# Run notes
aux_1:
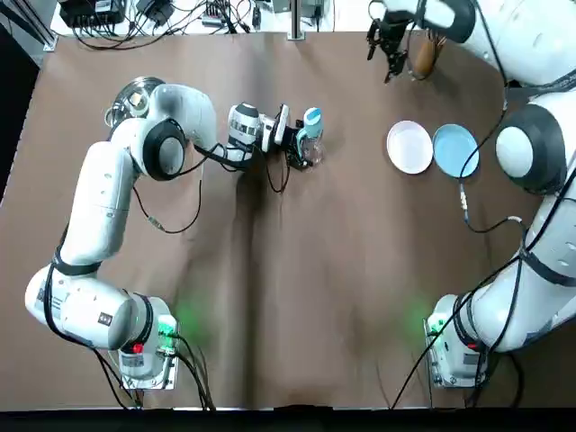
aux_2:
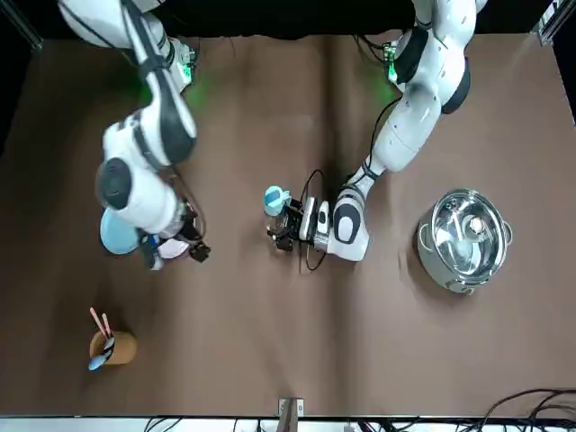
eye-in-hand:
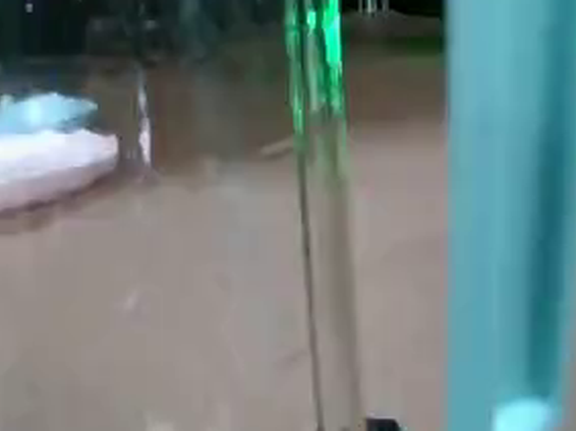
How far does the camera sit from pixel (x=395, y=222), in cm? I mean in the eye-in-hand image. 37.0 cm.
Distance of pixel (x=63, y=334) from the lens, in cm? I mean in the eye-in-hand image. 11.0 cm.
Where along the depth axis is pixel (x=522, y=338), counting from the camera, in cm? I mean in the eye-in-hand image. 10.7 cm.
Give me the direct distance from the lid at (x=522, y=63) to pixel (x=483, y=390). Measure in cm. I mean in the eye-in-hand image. 4.4 cm.
